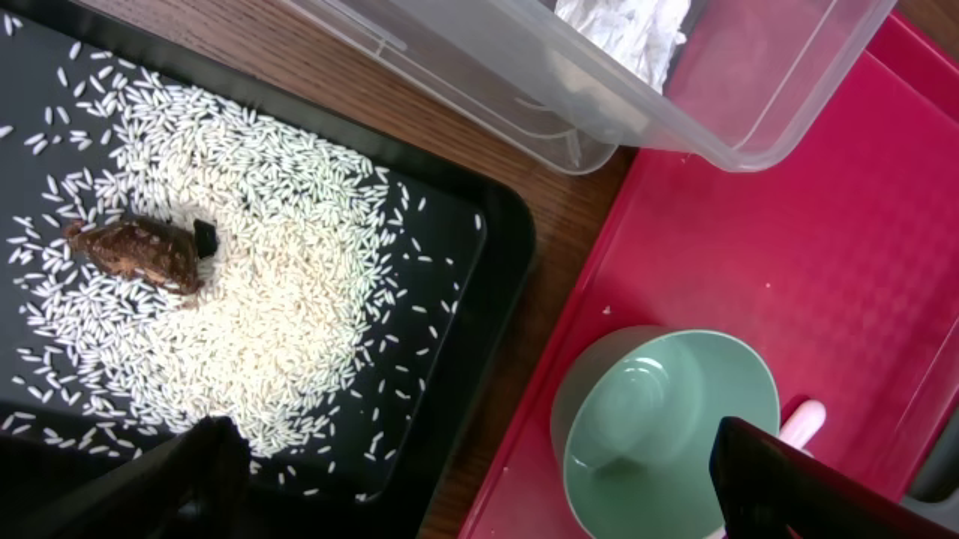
**Along the gripper's pointing direction, how far is the fingertip plane from the black tray at (495, 255) (m)? Digits only.**
0.141

**0.06 m forward along the gripper axis — would that still leave it short of the green bowl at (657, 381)?**
Yes.

**How far left/right must the TCP travel to sit in line with the black tray at (495, 255) (m)?**
0.008 right

**Would you need to slide right to line up with the green bowl?**
Yes.

